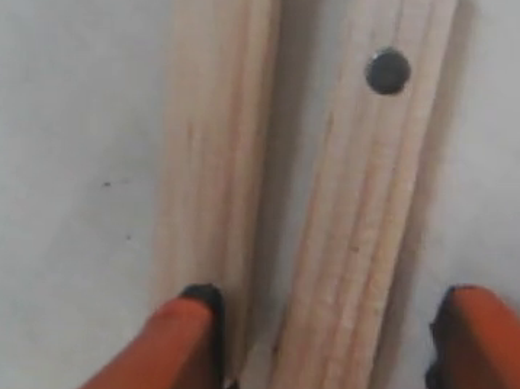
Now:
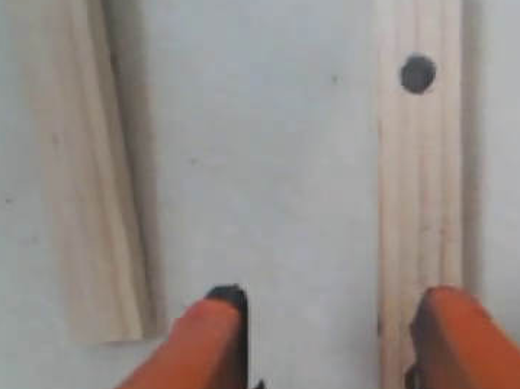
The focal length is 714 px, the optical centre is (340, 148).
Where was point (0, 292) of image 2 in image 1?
[74, 283]
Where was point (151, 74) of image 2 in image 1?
[314, 82]
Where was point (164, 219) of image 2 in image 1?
[285, 250]
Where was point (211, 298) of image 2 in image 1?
on the gripper
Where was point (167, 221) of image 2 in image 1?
[288, 253]
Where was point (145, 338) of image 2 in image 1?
hidden
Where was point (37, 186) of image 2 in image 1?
[147, 175]
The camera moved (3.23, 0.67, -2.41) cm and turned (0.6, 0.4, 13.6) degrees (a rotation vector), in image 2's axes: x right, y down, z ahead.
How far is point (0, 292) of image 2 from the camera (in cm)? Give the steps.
In image 1: (74, 283)
Lens distortion: small
Corrected for the turn = (74, 283) rotated by (-0.6, -0.4, -13.6) degrees = (108, 351)
Disparity in x = 108 − 0 = 108 px
Pixels from centre = 108 − 340 = -232 px
Depth = (focal length × move right − pixels from centre × move ahead) / disparity = (714 × 3.23 − (-232) × (-2.41)) / 108 = (2306.22 − 559.12) / 108 = 1747.1 / 108 = 16.2 cm
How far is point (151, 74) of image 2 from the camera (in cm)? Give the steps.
In image 1: (314, 82)
Lens distortion: small
Corrected for the turn = (314, 82) rotated by (-0.6, -0.4, -13.6) degrees = (295, 98)
Disparity in x = 295 − 151 = 144 px
Pixels from centre = 295 − 340 = -45 px
Depth = (focal length × move right − pixels from centre × move ahead) / disparity = (714 × 3.23 − (-45) × (-2.41)) / 144 = (2306.22 − 108.45) / 144 = 2197.77 / 144 = 15.3 cm
